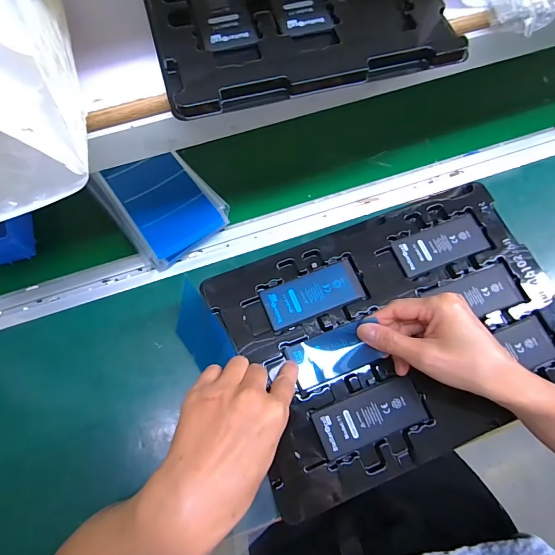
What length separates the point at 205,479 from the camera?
0.219 meters

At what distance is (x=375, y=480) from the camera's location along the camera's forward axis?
12.51 inches

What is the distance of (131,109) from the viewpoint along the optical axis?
26.9 cm

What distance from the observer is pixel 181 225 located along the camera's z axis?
0.454 meters

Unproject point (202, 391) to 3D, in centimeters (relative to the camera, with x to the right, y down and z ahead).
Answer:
(-5.3, 8.1, 25.7)

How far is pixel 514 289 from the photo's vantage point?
383mm

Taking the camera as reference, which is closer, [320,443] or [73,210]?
[320,443]

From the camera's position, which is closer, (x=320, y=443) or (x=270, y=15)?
(x=270, y=15)

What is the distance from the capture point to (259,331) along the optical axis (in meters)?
0.357

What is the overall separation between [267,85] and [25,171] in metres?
0.176

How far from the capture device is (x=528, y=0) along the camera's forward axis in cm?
28.8

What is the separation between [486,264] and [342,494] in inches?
10.57

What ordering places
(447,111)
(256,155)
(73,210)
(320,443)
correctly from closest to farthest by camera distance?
(320,443), (73,210), (447,111), (256,155)

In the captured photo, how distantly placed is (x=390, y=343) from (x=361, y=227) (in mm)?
134

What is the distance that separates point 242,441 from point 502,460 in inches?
43.35

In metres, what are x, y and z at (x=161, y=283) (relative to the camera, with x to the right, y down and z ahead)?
(-0.142, 0.008, 0.439)

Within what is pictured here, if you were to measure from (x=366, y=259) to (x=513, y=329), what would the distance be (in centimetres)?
15.9

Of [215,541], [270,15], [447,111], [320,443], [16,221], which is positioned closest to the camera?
[215,541]

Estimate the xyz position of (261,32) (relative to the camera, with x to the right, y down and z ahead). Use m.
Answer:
(-0.013, -0.189, 0.282)

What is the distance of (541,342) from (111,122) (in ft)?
1.425

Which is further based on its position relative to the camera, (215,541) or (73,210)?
(73,210)

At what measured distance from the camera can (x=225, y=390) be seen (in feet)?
0.843

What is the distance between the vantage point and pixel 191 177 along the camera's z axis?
1.511ft
